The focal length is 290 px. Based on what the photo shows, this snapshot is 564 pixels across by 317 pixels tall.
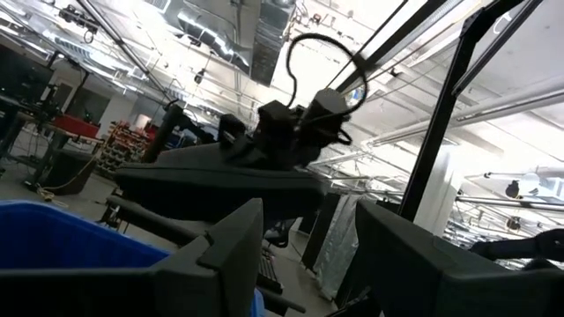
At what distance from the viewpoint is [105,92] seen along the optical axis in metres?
4.492

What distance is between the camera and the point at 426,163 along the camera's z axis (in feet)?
2.200

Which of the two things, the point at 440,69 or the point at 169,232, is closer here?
the point at 169,232

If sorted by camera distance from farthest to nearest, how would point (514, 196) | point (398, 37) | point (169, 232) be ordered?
point (514, 196), point (398, 37), point (169, 232)

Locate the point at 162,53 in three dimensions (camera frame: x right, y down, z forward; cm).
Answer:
(-192.9, -170.1, 448.2)

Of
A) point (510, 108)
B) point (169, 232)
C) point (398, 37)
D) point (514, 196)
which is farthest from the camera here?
point (514, 196)

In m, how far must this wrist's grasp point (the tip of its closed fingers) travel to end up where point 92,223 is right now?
0.484

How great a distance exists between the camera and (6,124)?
9.839ft

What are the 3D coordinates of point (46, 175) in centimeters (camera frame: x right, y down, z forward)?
(-264.0, 16.6, 312.3)

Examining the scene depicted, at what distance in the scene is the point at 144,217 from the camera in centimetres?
92.2

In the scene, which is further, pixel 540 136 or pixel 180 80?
pixel 180 80

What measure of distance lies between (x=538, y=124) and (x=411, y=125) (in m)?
1.290

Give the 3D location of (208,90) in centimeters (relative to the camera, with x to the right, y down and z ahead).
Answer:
(-128.3, -118.8, 479.8)

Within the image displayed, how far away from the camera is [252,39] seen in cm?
351.1

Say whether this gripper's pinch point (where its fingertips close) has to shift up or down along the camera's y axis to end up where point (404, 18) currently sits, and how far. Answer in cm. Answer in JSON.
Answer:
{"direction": "up", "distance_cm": 78.5}

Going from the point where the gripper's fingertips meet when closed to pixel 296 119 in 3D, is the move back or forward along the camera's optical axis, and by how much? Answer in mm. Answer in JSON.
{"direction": "forward", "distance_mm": 310}

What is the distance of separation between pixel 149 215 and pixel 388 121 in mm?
3883

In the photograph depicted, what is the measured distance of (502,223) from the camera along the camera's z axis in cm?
463.2

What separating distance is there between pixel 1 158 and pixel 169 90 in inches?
92.05

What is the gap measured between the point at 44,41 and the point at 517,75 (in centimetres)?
612.7

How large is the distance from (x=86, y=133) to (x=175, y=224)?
10.965 feet

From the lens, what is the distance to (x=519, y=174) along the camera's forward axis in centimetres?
384.7

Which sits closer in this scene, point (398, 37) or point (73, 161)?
point (398, 37)

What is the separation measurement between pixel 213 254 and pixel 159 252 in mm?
456

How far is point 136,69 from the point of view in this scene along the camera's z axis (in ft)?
15.013

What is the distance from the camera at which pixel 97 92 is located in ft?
14.710

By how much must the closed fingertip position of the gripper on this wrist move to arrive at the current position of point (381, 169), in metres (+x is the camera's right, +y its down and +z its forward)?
(1.660, 0.133, 4.820)
